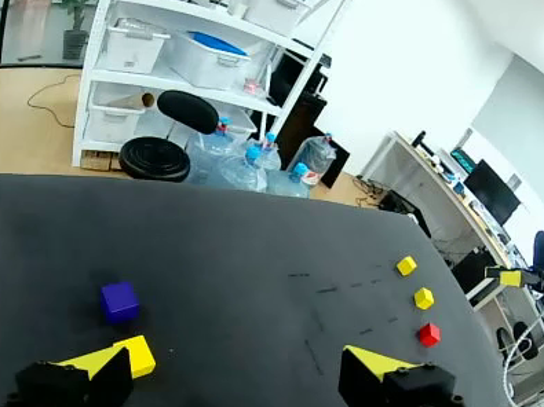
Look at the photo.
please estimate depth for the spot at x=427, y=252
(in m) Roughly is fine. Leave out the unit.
0.77
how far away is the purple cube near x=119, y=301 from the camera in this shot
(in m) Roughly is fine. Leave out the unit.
0.23
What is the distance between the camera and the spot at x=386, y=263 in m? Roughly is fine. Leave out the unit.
0.59
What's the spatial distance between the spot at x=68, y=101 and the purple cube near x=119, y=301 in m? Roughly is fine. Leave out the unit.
2.31
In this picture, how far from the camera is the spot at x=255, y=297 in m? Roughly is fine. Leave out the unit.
0.35
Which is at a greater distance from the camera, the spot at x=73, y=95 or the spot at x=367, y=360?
spot at x=73, y=95
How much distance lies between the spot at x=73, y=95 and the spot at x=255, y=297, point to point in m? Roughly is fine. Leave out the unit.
2.43
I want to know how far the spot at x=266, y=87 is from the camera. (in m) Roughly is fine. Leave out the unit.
1.88
